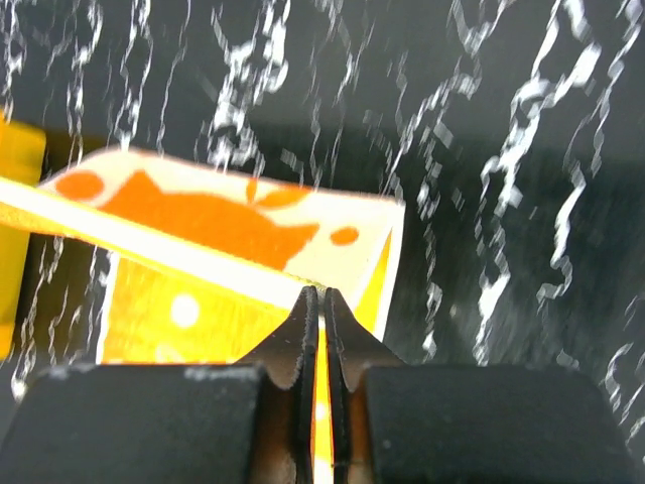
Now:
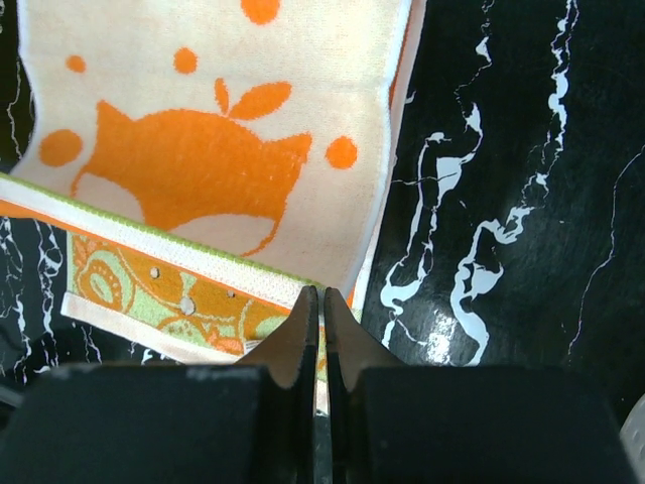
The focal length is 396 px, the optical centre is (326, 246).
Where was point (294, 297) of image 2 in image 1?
moved
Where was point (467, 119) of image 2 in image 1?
hidden
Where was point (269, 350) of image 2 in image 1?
on the gripper
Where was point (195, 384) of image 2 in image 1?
on the gripper
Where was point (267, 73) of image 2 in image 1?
hidden
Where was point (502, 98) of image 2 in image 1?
hidden
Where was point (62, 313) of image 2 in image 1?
out of view
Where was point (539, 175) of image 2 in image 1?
hidden
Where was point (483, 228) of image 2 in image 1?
hidden
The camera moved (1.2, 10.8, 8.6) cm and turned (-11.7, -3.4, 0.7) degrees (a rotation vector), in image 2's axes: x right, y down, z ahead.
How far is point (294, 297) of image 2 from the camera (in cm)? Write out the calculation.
Same point in image 1: it moved, so can't triangulate
Depth ~ 15.3 cm
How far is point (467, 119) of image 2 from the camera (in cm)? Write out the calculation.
Same point in image 1: hidden, so can't triangulate
Depth ~ 20.4 cm
